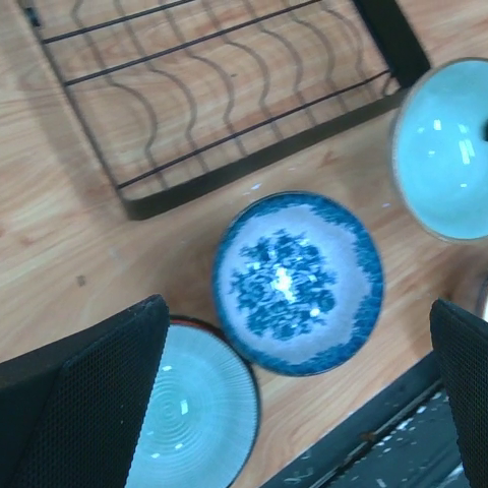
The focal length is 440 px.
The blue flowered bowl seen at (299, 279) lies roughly 181 mm from the fingertips.
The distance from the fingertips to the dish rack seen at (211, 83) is 305 mm.
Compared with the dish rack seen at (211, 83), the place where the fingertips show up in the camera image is lower.
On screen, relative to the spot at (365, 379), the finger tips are higher.
